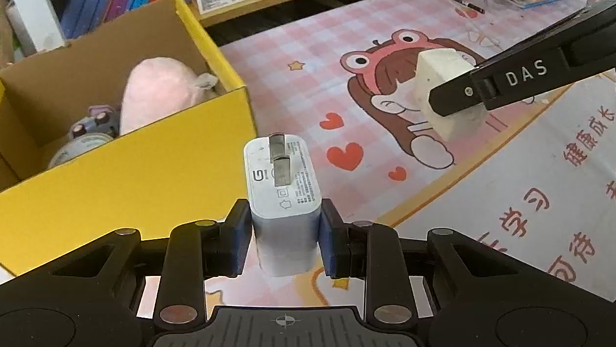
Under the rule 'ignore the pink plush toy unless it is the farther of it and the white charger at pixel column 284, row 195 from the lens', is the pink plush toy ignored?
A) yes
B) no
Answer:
B
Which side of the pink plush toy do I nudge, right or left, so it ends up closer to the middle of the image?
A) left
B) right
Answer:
A
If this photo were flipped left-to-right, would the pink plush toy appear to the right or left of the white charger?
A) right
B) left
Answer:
A
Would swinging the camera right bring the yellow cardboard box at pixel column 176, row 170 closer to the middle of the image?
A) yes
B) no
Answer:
B
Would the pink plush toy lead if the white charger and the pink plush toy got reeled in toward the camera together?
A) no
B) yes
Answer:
A
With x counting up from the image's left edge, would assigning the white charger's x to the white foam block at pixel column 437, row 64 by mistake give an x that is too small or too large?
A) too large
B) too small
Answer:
B
